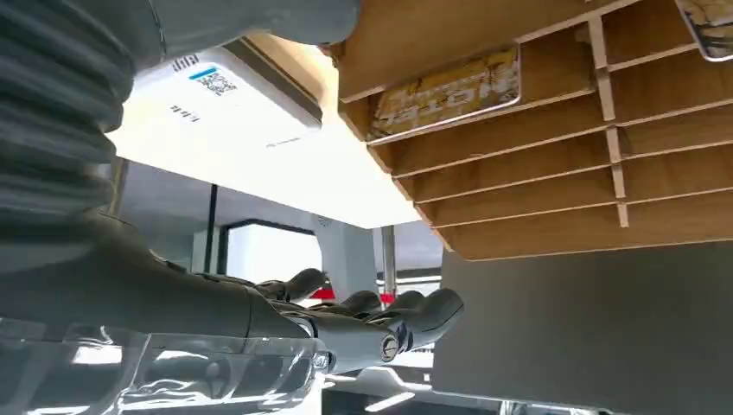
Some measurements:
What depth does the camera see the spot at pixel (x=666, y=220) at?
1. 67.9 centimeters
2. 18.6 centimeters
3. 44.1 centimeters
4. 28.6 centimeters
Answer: 2. 18.6 centimeters
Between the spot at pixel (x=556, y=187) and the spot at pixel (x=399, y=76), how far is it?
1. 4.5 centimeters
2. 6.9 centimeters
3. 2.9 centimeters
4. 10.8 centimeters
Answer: 4. 10.8 centimeters
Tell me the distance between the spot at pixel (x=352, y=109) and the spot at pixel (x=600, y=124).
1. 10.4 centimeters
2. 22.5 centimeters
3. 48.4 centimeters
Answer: 1. 10.4 centimeters
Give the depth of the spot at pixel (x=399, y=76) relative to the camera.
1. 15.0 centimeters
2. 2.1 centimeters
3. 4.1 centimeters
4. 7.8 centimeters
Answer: 1. 15.0 centimeters
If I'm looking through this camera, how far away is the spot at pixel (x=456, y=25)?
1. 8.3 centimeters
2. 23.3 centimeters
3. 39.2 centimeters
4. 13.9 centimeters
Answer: 4. 13.9 centimeters
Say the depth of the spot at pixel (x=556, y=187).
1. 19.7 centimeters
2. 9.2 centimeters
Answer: 1. 19.7 centimeters
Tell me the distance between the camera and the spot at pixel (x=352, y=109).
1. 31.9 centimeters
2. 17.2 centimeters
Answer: 2. 17.2 centimeters
